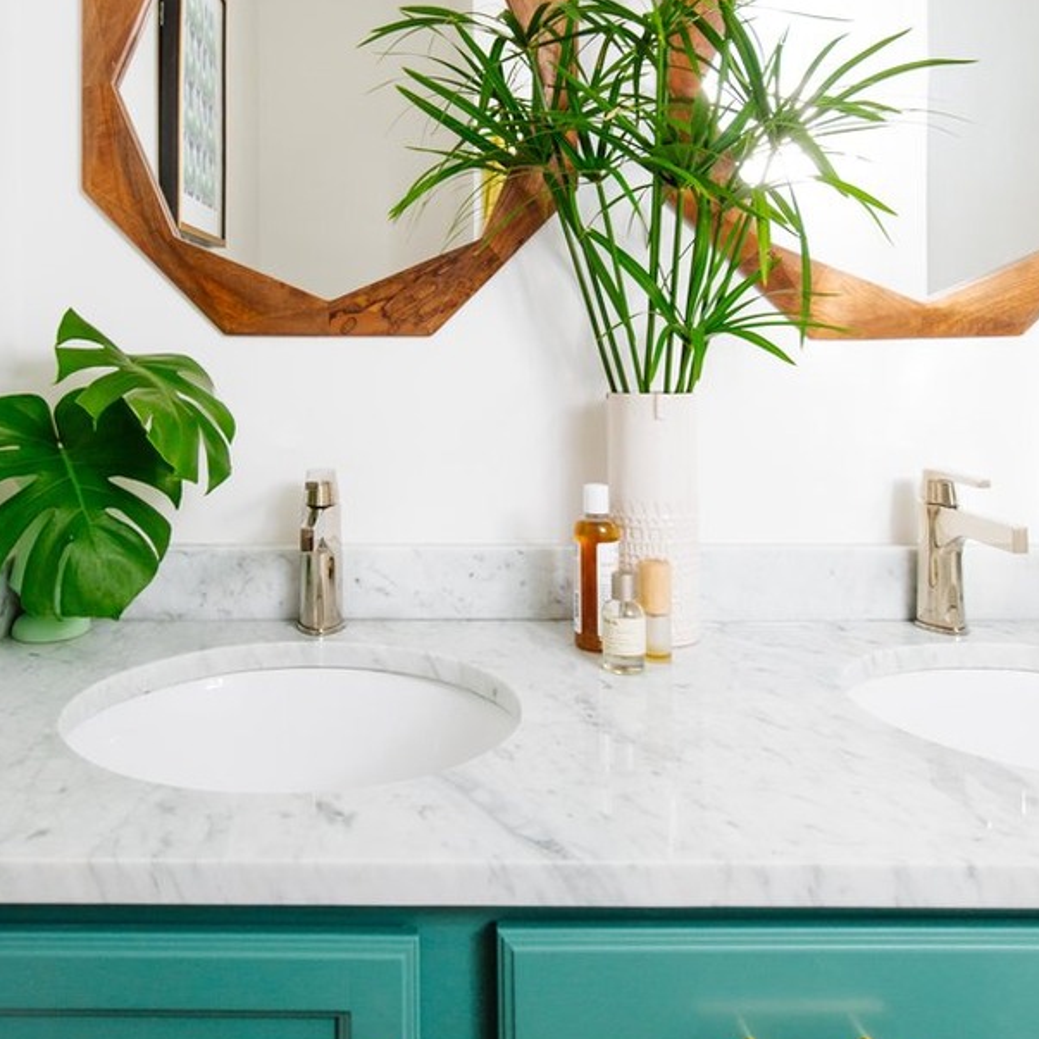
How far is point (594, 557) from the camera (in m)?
1.143
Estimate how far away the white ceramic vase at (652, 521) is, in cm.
116.8
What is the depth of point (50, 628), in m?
1.200
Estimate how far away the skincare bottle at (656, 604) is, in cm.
111.6
